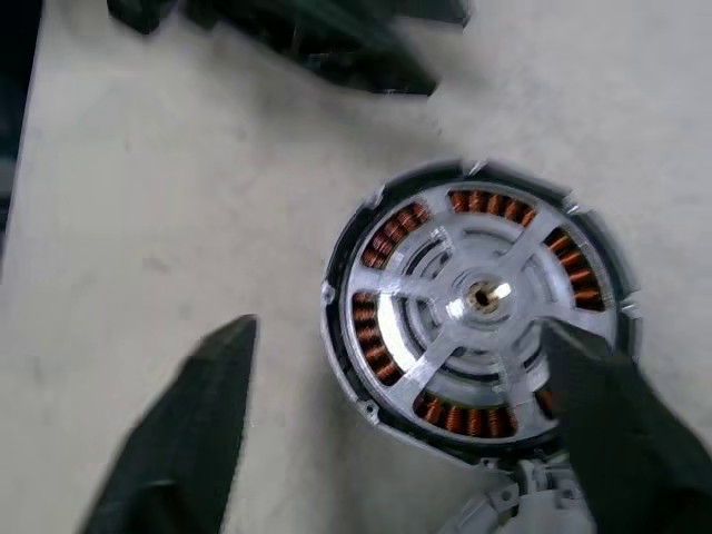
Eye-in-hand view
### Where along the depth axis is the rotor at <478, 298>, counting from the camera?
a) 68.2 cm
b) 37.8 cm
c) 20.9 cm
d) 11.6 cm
d)

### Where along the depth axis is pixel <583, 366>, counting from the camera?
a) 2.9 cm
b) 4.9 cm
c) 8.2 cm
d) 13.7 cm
c)

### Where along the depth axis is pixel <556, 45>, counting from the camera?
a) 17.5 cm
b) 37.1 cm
a)

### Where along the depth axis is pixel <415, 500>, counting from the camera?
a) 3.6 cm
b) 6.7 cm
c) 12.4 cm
c)

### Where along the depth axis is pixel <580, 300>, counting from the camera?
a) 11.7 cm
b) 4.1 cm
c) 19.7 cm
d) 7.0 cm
a)

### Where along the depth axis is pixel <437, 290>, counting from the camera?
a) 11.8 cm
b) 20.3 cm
a)

